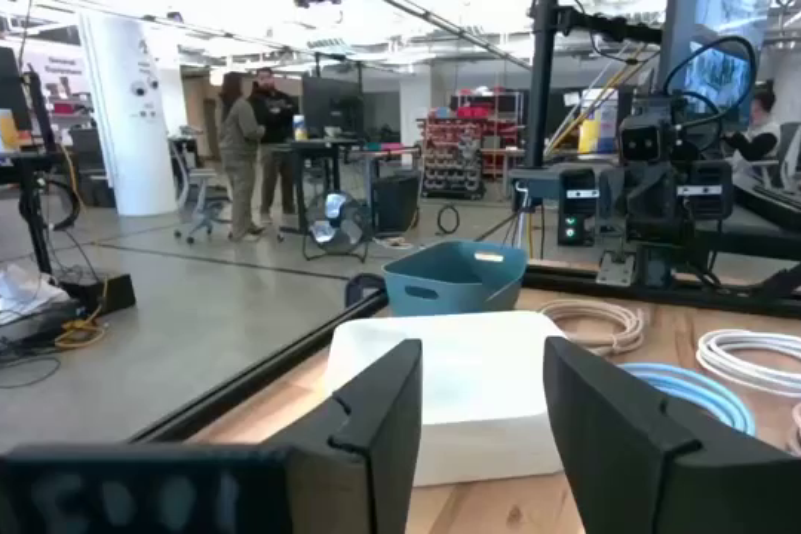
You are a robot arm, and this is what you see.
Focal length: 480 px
Seen in this image, does the gripper lie right or left of the light blue coil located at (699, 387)?
left

Is 53 cm forward too far, in the sense that the gripper's fingertips would go past the light blue coil?
yes

Given the white bin located at (485, 424), is the light blue coil left or right of it in the image?
right

